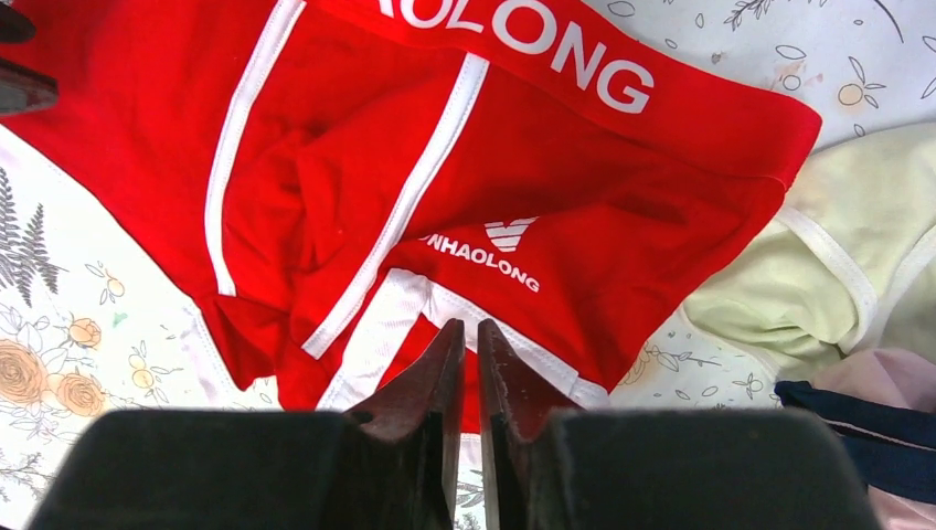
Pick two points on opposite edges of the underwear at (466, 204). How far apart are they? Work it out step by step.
True span ≈ 29.8 cm
Endpoints: (103, 204), (778, 204)
Span in the image = 778 - 103 = 675 px
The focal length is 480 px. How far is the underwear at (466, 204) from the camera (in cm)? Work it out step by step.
Depth = focal length · true span / span in the image = 480 · 29.8 / 675 = 21.2 cm
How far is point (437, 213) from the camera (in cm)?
20.1
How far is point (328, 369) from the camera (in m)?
0.214
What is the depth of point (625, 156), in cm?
19.1
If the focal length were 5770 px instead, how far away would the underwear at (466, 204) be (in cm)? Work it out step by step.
Depth = focal length · true span / span in the image = 5770 · 29.8 / 675 = 254.7 cm
